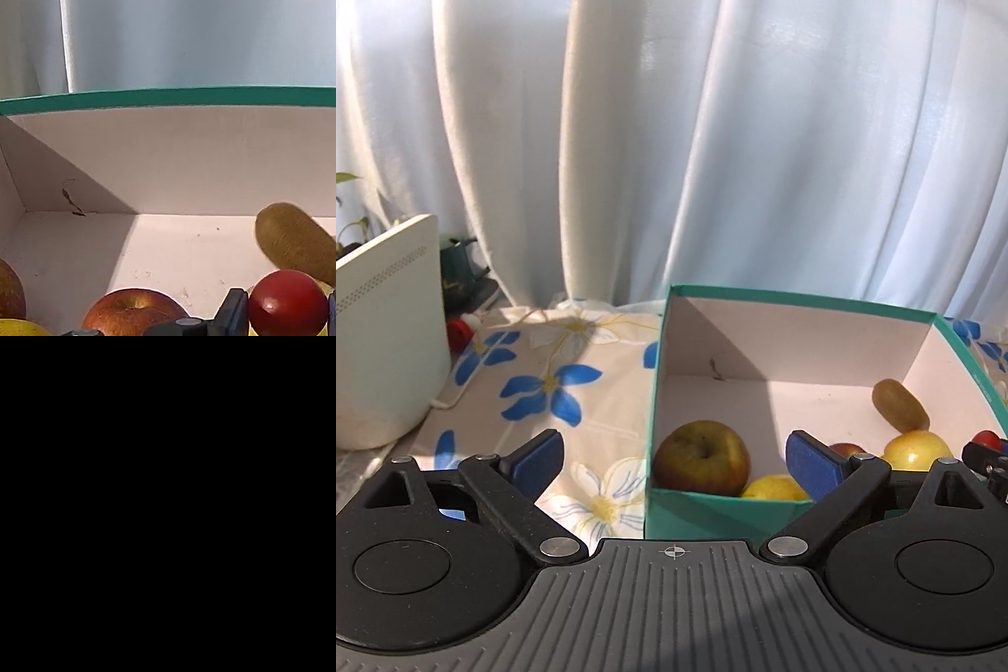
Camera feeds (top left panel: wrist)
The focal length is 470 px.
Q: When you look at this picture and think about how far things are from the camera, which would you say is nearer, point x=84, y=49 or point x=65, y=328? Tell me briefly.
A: Point x=65, y=328 sits closer.
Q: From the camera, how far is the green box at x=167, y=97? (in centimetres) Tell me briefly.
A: I'd estimate 31.9 centimeters.
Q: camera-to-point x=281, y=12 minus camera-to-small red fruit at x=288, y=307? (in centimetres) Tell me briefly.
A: 32.6 centimeters.
